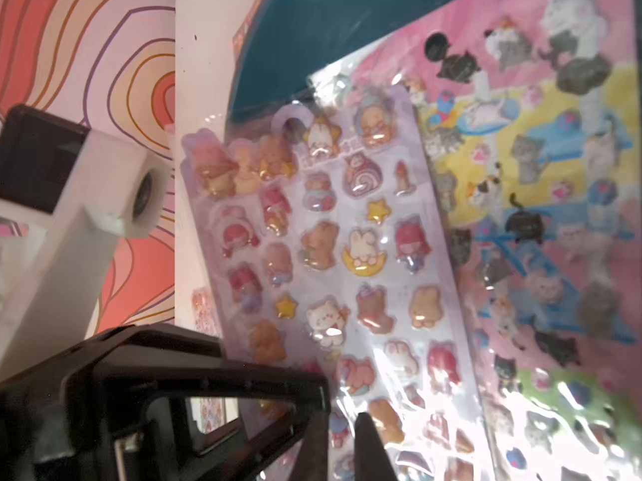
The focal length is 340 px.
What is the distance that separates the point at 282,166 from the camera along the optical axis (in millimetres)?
130

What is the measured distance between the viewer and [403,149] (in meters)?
0.121

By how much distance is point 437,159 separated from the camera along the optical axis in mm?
115

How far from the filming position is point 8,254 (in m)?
0.124

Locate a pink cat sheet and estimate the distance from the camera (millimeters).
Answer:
[550, 199], 90 millimeters

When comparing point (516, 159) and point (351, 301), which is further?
point (351, 301)

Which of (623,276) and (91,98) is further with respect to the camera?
(91,98)

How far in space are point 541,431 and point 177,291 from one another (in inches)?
21.44

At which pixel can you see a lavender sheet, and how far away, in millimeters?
(342,262), 129 millimeters

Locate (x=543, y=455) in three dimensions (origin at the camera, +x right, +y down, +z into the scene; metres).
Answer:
(0.071, 0.064, 0.102)

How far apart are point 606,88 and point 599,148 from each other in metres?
0.013

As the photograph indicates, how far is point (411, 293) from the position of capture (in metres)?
0.132

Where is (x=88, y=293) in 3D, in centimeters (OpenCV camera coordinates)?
(-9.3, 2.0, 14.1)

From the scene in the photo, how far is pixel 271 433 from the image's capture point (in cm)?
13.7

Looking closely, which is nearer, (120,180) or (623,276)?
(623,276)

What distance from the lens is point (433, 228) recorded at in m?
0.121

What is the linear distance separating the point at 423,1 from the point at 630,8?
0.053m

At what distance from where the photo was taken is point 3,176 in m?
0.121
